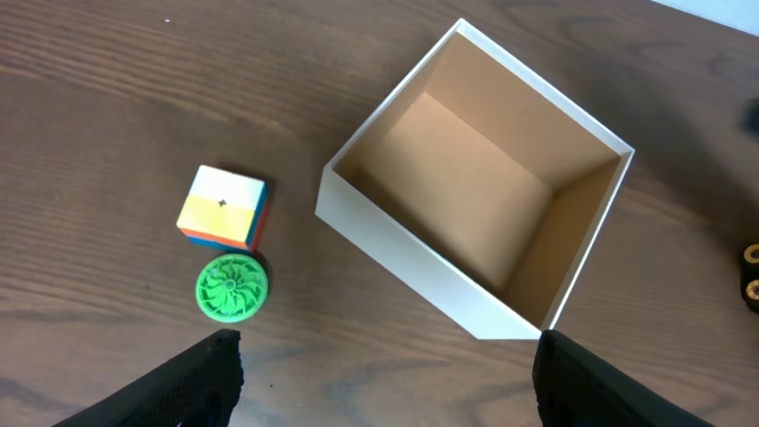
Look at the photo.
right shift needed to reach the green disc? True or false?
False
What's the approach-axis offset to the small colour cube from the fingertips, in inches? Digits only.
6.9
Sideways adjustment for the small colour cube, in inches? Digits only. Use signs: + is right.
-4.6
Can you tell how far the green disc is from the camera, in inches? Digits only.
11.4
